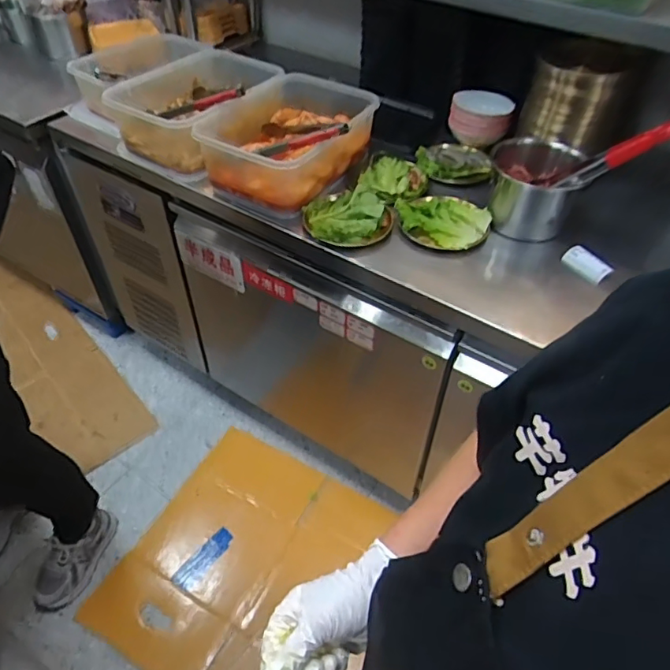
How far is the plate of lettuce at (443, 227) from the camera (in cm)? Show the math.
Opposite edges: (397, 216), (492, 220)
Real size ≈ 17.7 cm
Size in the image = sqrt((492 - 397)^2 + (220 - 216)^2) = 95 px
Focal length ≈ 530 px
Depth = focal length * real size / size in the image = 530 * 17.7 / 95 = 98.7 cm
